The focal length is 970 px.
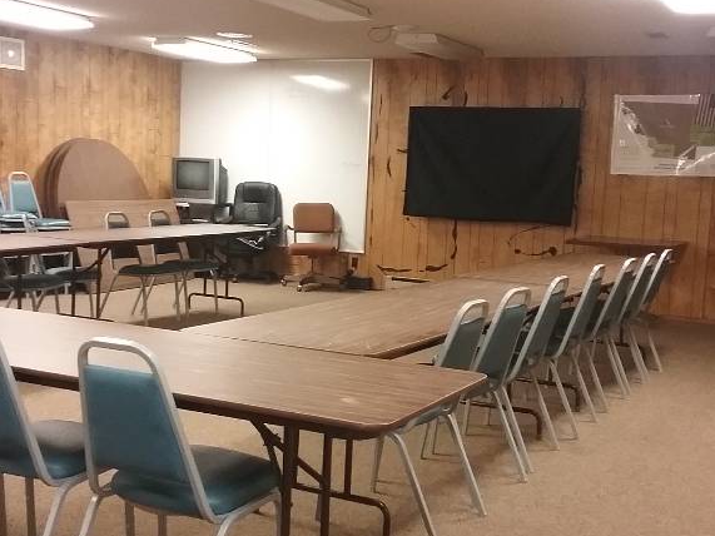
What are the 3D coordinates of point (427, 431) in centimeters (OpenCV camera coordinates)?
(32, 75, 446)

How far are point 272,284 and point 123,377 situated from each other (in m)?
7.91

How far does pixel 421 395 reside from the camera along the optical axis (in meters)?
2.52

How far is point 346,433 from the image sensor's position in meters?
2.24

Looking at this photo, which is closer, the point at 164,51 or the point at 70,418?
the point at 70,418

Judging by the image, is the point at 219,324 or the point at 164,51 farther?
the point at 164,51

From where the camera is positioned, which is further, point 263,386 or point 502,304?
point 502,304

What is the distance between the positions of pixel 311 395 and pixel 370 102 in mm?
7733

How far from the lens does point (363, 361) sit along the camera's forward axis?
2.96m

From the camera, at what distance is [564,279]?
4276mm

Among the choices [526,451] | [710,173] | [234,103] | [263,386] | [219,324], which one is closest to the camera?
[263,386]

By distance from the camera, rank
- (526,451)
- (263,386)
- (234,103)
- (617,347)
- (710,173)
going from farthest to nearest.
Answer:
(234,103)
(710,173)
(617,347)
(526,451)
(263,386)

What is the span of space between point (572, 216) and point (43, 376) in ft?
23.2

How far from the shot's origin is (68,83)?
949 centimetres

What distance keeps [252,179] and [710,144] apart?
4774mm

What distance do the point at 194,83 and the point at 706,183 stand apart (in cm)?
560

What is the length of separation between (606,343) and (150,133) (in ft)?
20.8

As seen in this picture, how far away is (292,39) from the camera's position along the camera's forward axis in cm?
871

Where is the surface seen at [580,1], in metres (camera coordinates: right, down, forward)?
(1.42, -1.69, 6.20)

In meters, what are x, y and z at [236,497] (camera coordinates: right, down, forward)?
(-0.30, 0.57, 2.43)

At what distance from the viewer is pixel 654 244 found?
7.97 meters

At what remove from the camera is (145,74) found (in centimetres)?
1047

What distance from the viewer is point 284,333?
3470mm
